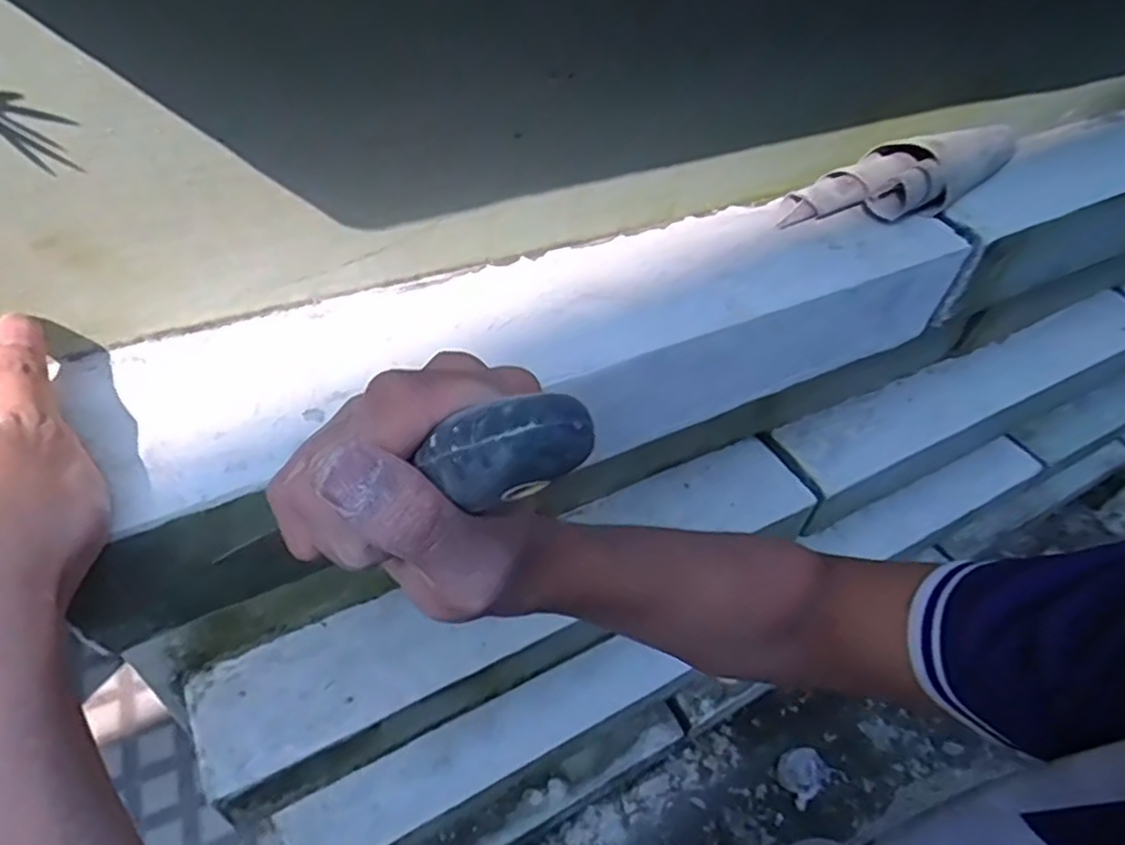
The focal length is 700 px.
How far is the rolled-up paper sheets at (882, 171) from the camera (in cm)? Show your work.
Edges: (785, 197), (1013, 155)
Physical size ≈ 15.0 cm
Size in the image = √((1013 - 785)² + (197 - 155)²) = 232 px
Depth = focal length × physical size / size in the image = 700 × 15.0 / 232 = 45.3 cm
